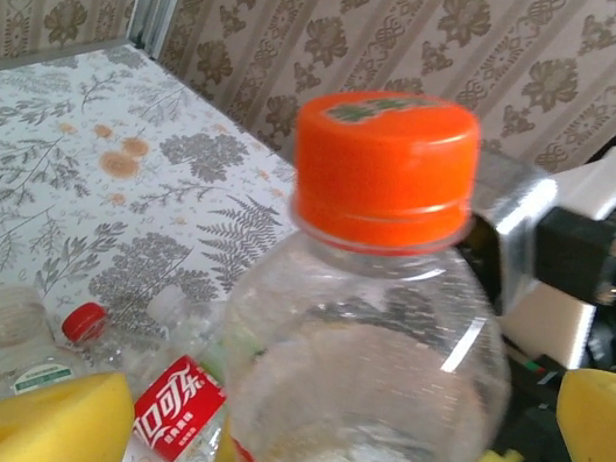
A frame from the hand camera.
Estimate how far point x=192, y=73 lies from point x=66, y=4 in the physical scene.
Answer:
Roughly 0.208 metres
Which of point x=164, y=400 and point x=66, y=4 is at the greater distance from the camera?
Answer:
Point x=66, y=4
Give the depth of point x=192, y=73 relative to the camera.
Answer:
Roughly 0.758 metres
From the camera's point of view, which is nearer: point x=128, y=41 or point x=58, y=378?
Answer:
Point x=58, y=378
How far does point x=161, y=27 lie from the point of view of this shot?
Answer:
Roughly 0.726 metres
